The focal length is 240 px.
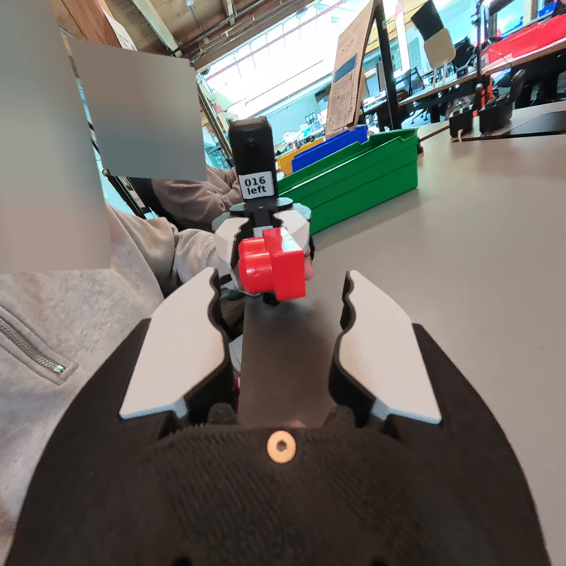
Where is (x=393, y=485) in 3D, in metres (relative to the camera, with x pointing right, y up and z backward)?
(0.021, -0.039, -0.045)

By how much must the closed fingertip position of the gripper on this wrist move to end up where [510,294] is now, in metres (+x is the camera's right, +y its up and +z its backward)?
(0.189, -0.016, -0.051)

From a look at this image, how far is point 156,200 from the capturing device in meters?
0.973

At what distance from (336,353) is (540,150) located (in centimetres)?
54.2

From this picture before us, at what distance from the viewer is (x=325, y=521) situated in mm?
41

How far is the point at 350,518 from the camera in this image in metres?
0.041

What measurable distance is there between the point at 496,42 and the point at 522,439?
284.9cm

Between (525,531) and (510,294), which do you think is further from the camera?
(510,294)

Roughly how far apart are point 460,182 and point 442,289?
0.930 ft

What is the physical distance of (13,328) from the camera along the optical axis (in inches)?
7.44

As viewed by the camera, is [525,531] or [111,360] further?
[111,360]

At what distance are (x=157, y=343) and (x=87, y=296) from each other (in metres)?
0.229

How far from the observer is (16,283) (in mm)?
210

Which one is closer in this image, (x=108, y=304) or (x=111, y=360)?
(x=111, y=360)

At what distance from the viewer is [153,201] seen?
3.198 ft

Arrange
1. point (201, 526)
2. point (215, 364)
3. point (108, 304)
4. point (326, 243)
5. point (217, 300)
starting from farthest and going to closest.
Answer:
point (326, 243), point (108, 304), point (217, 300), point (215, 364), point (201, 526)

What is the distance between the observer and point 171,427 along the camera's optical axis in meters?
0.060

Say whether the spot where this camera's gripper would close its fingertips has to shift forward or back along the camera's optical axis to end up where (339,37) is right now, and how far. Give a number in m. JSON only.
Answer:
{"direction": "forward", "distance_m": 1.044}

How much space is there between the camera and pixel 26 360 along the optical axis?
18.5cm

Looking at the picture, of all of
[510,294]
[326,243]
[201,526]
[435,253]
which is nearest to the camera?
[201,526]

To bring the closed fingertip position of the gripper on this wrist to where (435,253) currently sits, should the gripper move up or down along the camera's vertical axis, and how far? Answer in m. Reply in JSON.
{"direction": "up", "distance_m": 0.028}

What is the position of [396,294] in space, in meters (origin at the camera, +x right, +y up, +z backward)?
(0.121, -0.012, -0.254)

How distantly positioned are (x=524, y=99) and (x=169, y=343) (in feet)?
9.070

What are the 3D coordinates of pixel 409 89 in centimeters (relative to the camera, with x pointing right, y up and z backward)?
(216.9, 332.8, -407.7)

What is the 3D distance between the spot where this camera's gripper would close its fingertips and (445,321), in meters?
0.155

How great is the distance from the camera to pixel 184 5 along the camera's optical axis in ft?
13.299
